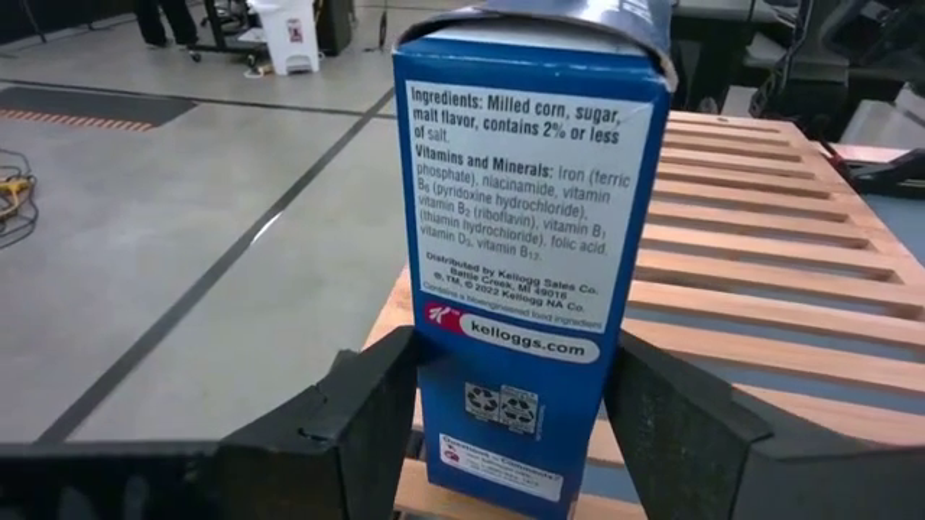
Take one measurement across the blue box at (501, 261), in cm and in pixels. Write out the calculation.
Actual size: about 4.2 cm
Endpoints: (411, 268), (637, 251)
Size in pixels = sqrt((637 - 411)^2 + (268 - 251)^2) = 227 px
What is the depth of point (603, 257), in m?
0.079
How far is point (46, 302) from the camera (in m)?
1.676
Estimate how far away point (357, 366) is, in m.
0.082
